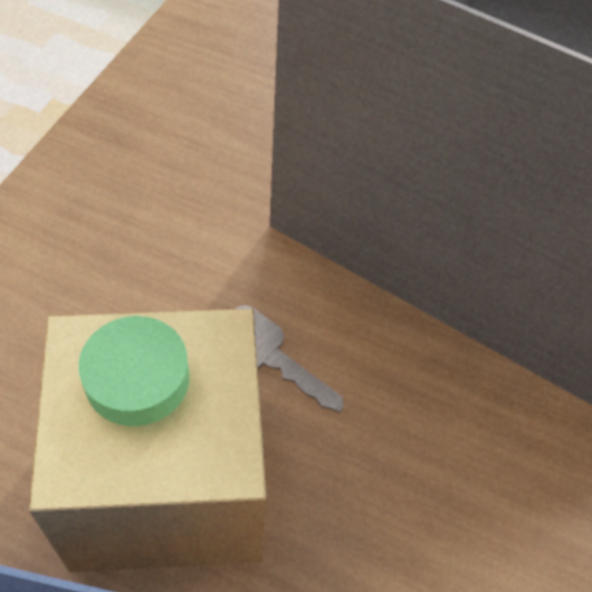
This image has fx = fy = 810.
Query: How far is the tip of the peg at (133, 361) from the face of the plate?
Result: 1 cm.
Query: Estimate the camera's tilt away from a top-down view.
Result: 35°.
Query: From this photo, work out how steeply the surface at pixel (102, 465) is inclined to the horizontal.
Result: 0°.
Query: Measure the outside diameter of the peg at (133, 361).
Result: 3 cm.
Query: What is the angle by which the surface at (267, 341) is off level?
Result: 0°.
